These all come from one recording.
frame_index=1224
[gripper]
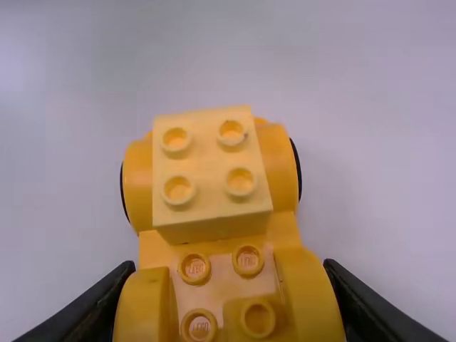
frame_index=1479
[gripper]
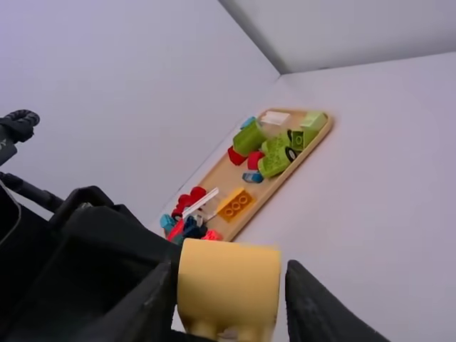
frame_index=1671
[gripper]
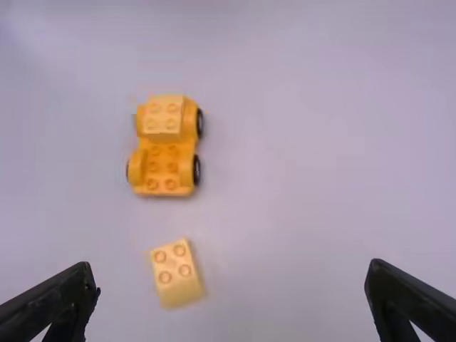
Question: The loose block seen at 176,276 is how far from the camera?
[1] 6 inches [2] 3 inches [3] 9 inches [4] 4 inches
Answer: 3

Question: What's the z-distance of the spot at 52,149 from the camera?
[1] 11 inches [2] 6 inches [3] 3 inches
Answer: 1

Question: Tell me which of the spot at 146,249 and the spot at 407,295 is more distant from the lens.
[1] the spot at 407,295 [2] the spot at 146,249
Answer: 2

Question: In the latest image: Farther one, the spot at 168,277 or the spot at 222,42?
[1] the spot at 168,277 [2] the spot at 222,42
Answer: 2

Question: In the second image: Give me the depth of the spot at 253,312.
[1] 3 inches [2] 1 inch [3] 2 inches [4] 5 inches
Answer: 1

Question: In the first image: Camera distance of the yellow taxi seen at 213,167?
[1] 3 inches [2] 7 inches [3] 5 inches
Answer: 1

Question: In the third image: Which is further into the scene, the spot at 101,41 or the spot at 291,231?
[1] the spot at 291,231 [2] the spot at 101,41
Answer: 2

